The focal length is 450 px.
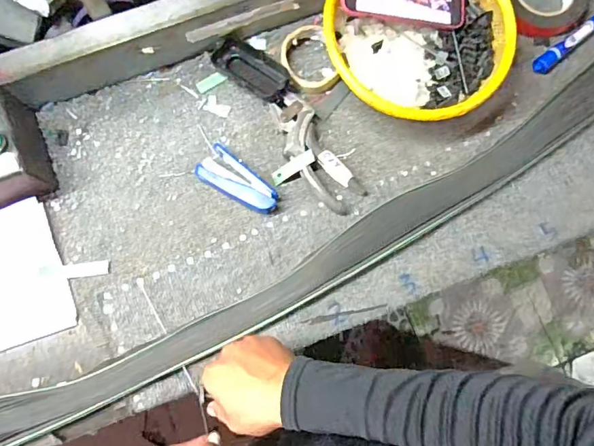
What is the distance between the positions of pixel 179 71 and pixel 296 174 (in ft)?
0.726

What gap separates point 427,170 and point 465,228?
90mm

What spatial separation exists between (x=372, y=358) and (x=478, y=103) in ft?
3.466

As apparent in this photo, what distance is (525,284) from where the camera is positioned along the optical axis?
1499 mm

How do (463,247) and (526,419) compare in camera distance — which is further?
(463,247)

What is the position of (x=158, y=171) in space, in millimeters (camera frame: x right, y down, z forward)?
(-185, -68, 606)

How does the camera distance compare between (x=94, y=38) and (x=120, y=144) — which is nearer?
(x=94, y=38)

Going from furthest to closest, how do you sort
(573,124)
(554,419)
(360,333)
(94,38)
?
(360,333) > (573,124) > (94,38) > (554,419)

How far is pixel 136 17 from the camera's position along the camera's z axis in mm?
558

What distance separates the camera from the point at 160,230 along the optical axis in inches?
23.31

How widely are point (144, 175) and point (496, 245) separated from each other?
470mm

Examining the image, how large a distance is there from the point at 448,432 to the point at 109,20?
569 mm

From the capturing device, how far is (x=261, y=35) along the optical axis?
0.629 meters

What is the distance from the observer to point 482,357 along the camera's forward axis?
1434 mm

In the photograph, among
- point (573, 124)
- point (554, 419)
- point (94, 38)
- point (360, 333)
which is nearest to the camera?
point (554, 419)

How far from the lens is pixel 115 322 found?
56.8cm

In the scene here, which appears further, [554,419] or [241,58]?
[241,58]

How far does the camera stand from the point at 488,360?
1432 mm

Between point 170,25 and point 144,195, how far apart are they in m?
0.214

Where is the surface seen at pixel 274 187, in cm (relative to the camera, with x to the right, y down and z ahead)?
(-2.9, -4.7, 59.3)

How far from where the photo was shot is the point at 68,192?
1.961ft

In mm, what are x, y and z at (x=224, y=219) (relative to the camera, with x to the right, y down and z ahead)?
(-95, -4, 596)

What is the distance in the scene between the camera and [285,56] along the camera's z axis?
23.96 inches
